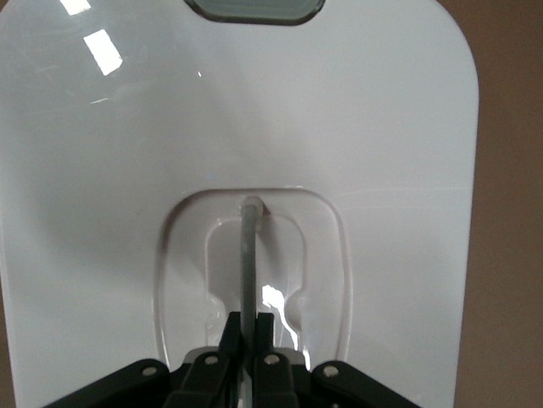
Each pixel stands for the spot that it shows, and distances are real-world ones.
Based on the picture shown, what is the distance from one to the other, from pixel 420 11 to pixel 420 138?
0.220ft

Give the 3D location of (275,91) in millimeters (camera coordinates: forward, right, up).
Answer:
(194, 2, 61)

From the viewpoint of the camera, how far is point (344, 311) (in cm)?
21.5

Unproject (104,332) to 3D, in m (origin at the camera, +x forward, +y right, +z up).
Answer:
(0.191, -0.091, -0.070)

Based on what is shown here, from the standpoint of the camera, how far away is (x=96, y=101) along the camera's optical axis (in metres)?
0.183

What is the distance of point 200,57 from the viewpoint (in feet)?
0.606

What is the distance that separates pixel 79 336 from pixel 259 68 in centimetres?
17.2

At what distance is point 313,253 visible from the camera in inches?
8.32

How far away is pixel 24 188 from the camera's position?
180 millimetres

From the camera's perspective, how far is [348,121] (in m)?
0.202

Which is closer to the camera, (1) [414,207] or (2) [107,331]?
(2) [107,331]

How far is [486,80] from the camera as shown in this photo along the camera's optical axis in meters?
0.388

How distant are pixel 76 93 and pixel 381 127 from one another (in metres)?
0.165

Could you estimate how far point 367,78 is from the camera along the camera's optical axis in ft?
0.649

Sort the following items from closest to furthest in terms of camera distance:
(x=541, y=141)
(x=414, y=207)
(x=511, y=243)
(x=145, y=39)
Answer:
(x=145, y=39) → (x=414, y=207) → (x=541, y=141) → (x=511, y=243)

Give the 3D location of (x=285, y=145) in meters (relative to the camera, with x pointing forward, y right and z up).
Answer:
(0.200, 0.008, 0.032)

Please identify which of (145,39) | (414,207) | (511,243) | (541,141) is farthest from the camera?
(511,243)

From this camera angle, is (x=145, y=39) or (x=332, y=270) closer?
(x=145, y=39)

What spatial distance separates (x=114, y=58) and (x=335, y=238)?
154 mm

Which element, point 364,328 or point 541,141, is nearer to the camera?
point 364,328

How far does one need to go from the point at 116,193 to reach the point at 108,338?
0.259ft

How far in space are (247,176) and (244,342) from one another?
92mm

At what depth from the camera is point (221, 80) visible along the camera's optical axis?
0.189 meters
